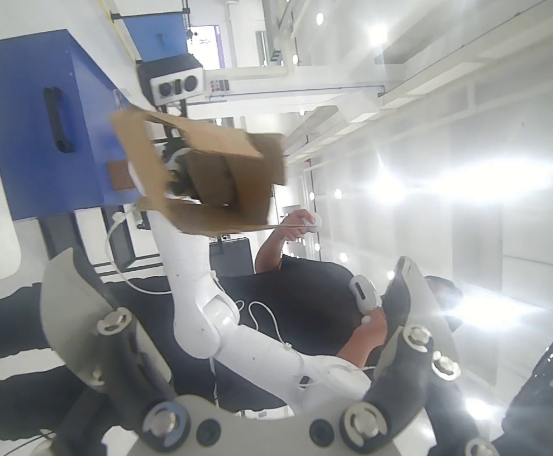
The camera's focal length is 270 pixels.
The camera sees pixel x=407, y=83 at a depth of 5.63 meters.
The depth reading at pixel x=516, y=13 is 4.02 meters.
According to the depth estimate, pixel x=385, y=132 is 6.68 meters from the camera.
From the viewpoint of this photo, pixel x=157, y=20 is 4.14 meters away.
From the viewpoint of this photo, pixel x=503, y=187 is 4.80 meters away.
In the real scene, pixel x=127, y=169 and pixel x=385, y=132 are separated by 6.99 meters, point to point.
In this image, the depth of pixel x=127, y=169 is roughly 0.78 meters.
